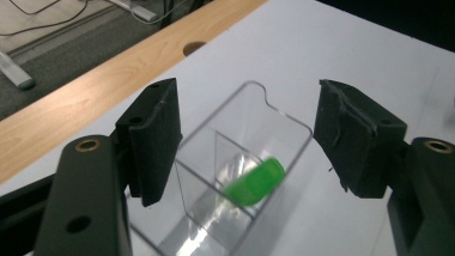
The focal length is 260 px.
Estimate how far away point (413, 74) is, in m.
0.378
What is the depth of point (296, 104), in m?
0.322
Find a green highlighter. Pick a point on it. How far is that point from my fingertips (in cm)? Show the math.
Where the fingertips would meet: at (242, 112), depth ≈ 10.8 cm
Green highlighter: at (254, 186), depth ≈ 13.8 cm
Ahead = object depth − fingertip depth = 13.8 − 10.8 = 3.0 cm
Right of the fingertips ≈ 0.8 cm
Down from the fingertips ≈ 3.8 cm
Total distance = √(ahead² + right² + down²) = √(3.0² + 0.8² + 3.8²) = 4.9 cm
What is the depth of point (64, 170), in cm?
6.6
